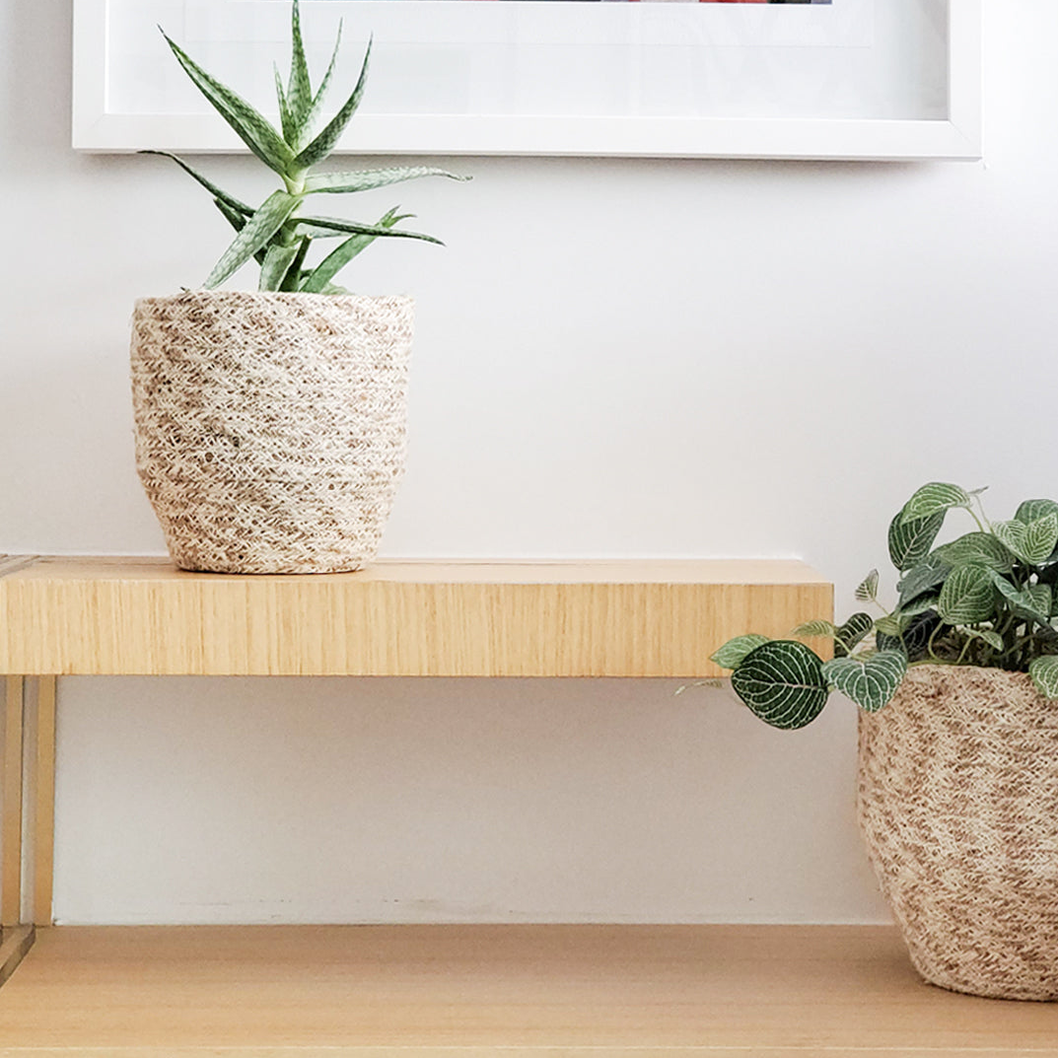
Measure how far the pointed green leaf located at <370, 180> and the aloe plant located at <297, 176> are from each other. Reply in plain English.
Straight line: 3.8 centimetres.
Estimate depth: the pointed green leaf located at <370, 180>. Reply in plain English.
Estimated at 116.7 centimetres.
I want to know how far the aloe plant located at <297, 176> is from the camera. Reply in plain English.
Around 115.7 centimetres.
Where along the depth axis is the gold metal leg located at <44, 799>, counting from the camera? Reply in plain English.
Roughly 126.3 centimetres from the viewpoint.
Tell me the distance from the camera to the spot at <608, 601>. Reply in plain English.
That's 111.7 centimetres.
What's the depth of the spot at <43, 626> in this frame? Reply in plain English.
Looks like 111.1 centimetres.
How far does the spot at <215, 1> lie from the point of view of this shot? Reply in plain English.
127.9 centimetres or so.
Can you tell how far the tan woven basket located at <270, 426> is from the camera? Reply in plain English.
The tan woven basket located at <270, 426> sits about 111.9 centimetres away.
